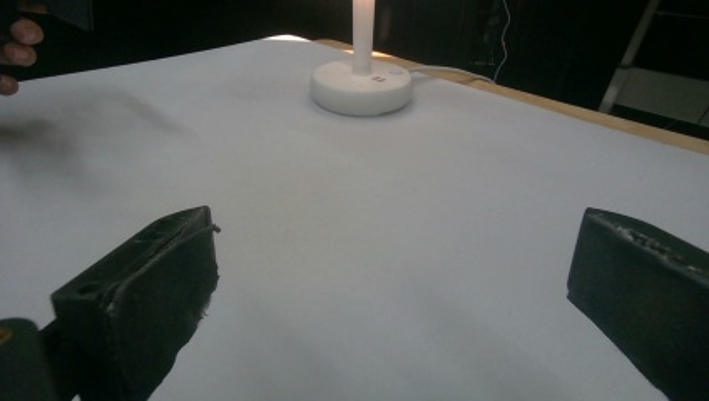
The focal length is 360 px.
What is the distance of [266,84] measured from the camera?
463 millimetres

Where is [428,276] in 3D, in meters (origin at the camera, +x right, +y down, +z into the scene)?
(0.044, 0.045, 0.214)

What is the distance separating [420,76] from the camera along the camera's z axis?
1.645 feet

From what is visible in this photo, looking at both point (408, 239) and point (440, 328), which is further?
point (408, 239)

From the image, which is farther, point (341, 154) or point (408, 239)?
point (341, 154)

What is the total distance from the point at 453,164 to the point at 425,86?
19.3 cm

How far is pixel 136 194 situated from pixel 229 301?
136 mm

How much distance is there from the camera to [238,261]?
22.0 cm

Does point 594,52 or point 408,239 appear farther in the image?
point 594,52

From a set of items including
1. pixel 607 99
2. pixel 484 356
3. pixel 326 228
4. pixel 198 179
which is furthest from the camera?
pixel 607 99

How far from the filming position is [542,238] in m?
0.243

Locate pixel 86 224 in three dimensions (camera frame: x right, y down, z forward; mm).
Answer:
(-180, 17, 243)

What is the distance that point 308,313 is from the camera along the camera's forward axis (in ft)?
0.629

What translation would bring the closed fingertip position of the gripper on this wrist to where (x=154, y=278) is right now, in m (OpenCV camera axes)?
(-0.044, 0.007, -0.048)

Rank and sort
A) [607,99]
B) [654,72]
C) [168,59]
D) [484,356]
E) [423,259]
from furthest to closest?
[607,99]
[654,72]
[168,59]
[423,259]
[484,356]

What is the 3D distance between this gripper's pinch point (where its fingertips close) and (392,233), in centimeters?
13.4

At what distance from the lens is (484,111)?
41.2cm

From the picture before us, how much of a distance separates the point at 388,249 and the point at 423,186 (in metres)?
0.079

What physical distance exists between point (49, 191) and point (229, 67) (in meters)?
0.305

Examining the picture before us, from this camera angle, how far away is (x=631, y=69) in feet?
4.981

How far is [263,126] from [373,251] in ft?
0.668

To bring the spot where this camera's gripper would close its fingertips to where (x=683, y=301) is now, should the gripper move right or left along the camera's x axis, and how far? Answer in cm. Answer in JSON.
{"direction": "right", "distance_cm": 4.7}

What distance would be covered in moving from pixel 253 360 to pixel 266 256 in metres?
0.067

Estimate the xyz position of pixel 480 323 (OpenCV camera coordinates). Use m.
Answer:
(0.066, 0.064, 0.189)

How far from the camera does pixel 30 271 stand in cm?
21.0

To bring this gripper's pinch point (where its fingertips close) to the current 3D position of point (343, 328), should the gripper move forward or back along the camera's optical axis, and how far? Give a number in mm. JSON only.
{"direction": "forward", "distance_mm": 73}

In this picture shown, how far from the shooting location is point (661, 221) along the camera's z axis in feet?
0.855
